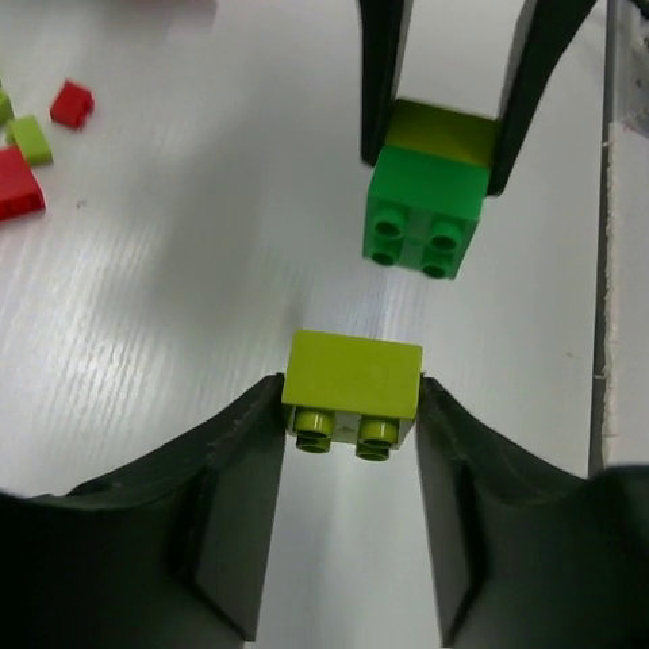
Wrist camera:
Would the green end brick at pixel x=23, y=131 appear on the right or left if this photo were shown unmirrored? left
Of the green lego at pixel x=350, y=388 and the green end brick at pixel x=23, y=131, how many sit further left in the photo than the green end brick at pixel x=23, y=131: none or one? none
